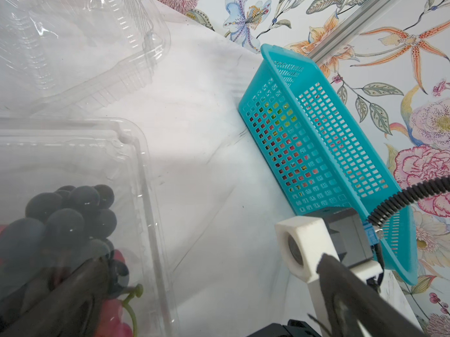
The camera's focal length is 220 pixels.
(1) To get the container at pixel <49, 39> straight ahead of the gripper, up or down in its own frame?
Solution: up
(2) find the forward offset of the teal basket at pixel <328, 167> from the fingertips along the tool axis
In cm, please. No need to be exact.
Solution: 18
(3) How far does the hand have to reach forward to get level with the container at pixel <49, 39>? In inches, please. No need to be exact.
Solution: 7
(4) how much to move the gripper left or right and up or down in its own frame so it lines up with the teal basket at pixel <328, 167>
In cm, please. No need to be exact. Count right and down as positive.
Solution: (15, 6)
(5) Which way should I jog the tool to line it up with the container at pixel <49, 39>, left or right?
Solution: left
